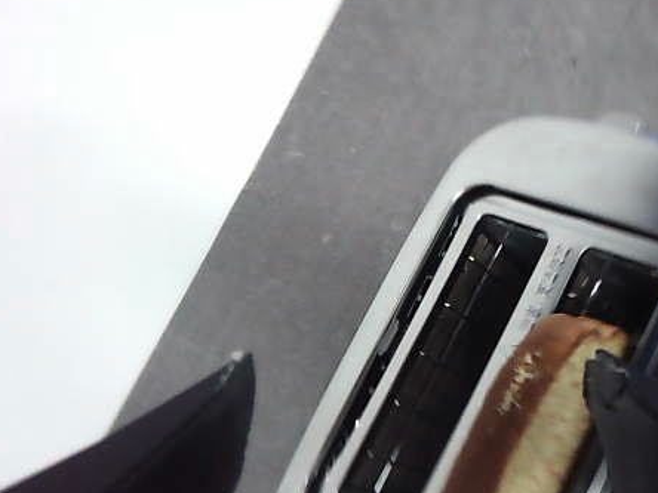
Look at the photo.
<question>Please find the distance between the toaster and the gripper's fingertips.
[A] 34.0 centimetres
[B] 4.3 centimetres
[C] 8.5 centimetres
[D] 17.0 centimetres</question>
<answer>D</answer>
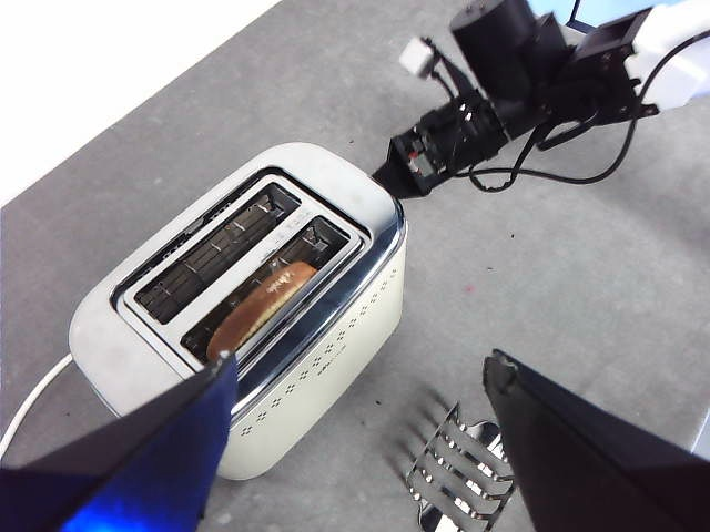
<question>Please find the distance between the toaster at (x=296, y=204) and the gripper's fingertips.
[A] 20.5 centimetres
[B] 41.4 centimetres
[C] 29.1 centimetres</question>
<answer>C</answer>
